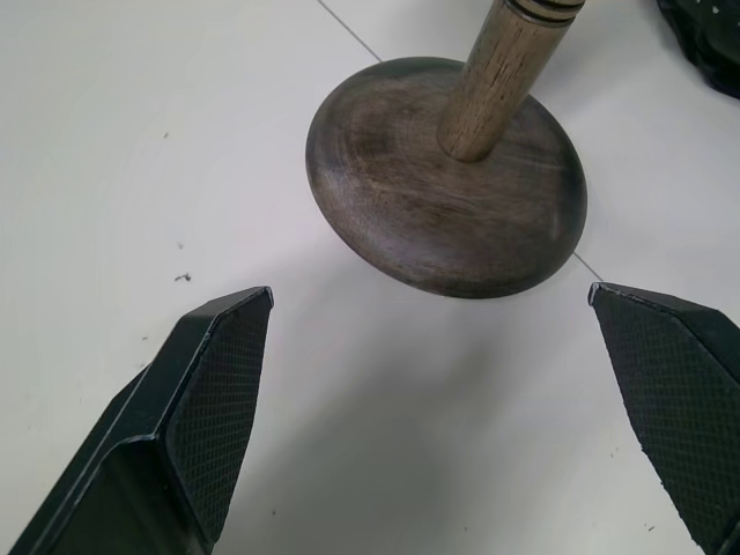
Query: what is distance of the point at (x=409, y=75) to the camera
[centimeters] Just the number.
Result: 23.4
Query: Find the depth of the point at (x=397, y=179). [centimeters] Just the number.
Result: 20.7
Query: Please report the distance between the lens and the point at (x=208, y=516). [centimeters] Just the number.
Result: 6.8
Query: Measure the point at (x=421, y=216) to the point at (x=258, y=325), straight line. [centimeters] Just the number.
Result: 12.5
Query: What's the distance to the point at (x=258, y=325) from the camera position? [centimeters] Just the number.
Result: 9.2
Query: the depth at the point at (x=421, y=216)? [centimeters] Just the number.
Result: 20.3
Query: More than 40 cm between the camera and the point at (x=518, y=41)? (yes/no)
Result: No
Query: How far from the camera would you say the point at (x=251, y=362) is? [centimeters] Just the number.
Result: 8.8
